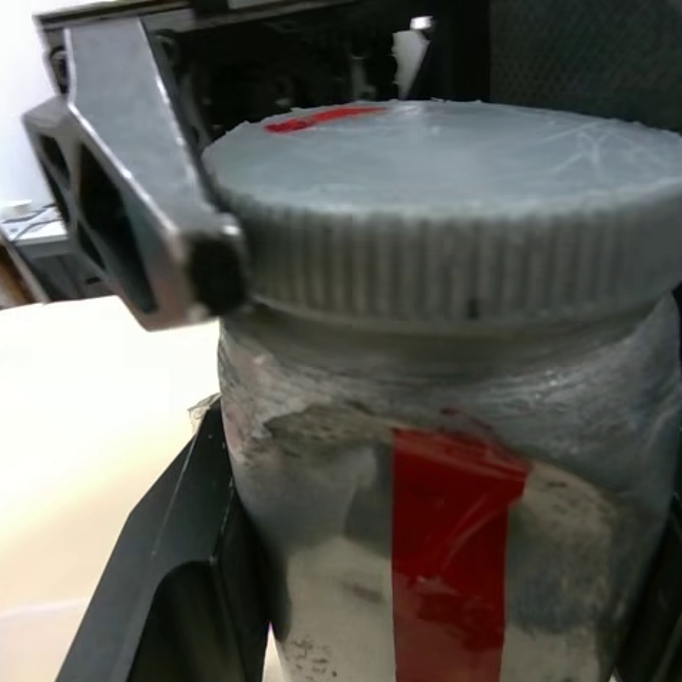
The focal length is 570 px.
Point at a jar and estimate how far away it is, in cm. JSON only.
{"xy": [453, 397], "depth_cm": 5.2}
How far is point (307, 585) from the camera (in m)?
0.062
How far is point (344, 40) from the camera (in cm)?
9.4
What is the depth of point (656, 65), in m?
0.061
